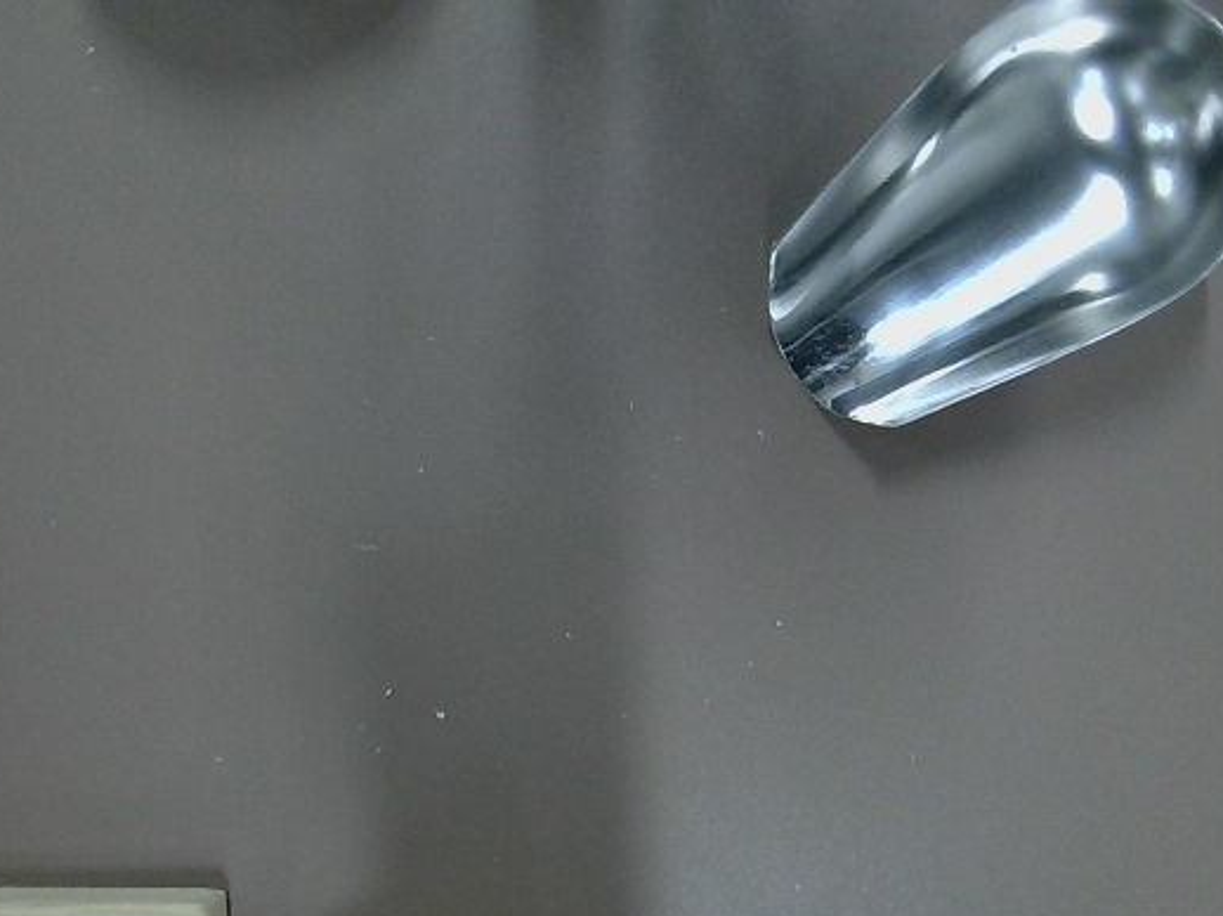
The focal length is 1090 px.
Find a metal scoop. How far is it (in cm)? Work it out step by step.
Position in the image: (1021, 199)
Endpoints: (961, 48), (1171, 301)
Span in the image = sqrt((1171 - 961)^2 + (301 - 48)^2) = 329 px
Real span ≈ 9.7 cm
Depth = focal length * real span / span in the image = 1090 * 9.7 / 329 = 32.1 cm
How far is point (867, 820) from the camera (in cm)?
35.9
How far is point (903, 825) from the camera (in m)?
0.358
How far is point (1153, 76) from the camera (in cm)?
31.5
